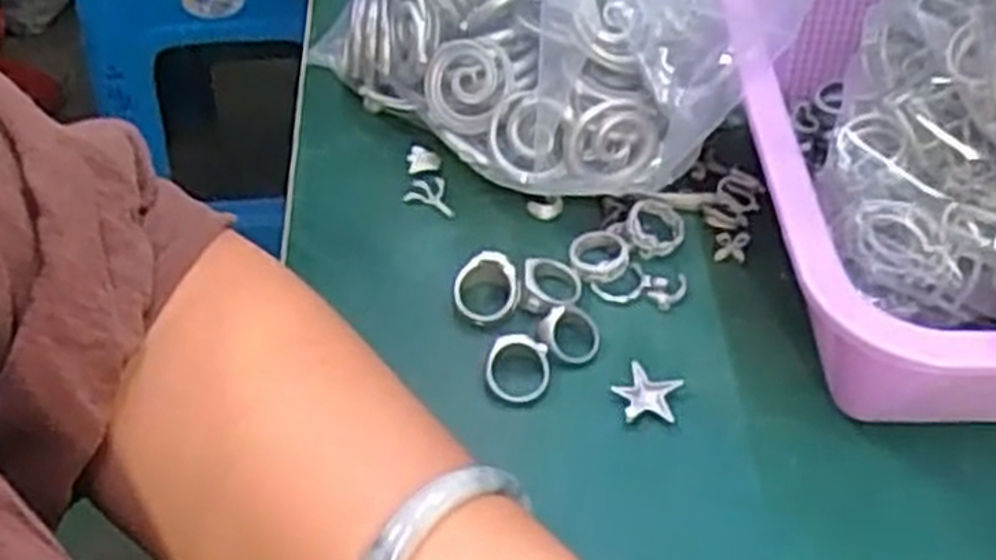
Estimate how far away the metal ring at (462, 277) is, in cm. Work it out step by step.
Endpoints: (484, 250), (484, 325)
Real span: about 2.8 cm
Apparent span = 325 - 250 = 75 px
Focal length: about 1030 px
Depth = focal length * real span / apparent span = 1030 * 2.8 / 75 = 38.5 cm
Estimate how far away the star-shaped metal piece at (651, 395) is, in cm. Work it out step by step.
Endpoints: (611, 386), (682, 386)
Real span: about 2.6 cm
Apparent span = 682 - 611 = 71 px
Depth = focal length * real span / apparent span = 1030 * 2.6 / 71 = 37.7 cm
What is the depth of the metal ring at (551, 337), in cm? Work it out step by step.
Endpoints: (537, 334), (599, 334)
Real span: about 2.3 cm
Apparent span = 599 - 537 = 62 px
Depth = focal length * real span / apparent span = 1030 * 2.3 / 62 = 38.2 cm
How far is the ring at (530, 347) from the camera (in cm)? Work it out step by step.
Endpoints: (517, 333), (517, 404)
Real span: about 2.6 cm
Apparent span = 404 - 333 = 71 px
Depth = focal length * real span / apparent span = 1030 * 2.6 / 71 = 37.7 cm
